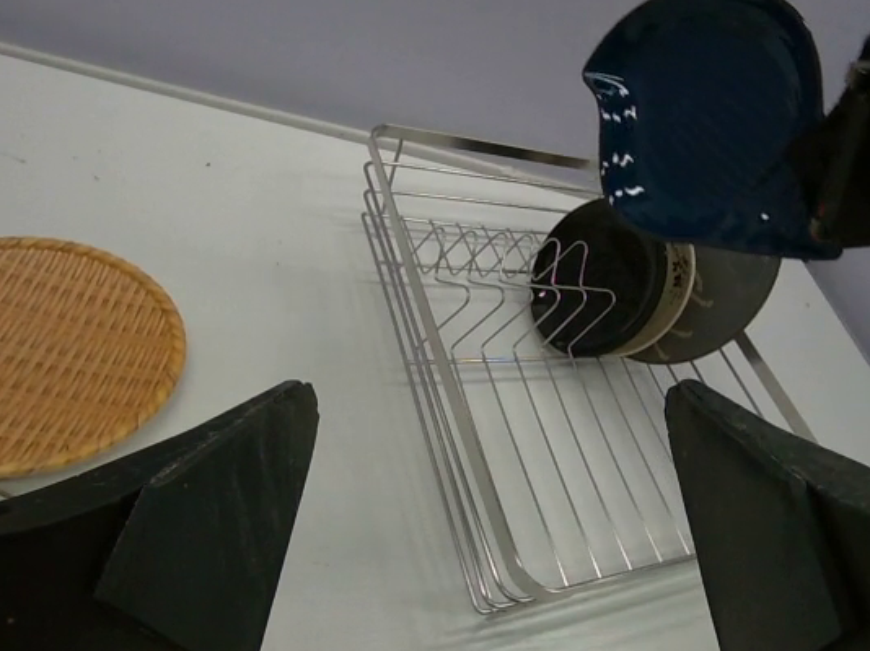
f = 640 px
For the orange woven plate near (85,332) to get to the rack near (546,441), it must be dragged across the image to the right.
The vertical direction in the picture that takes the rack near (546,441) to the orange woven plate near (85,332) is up.
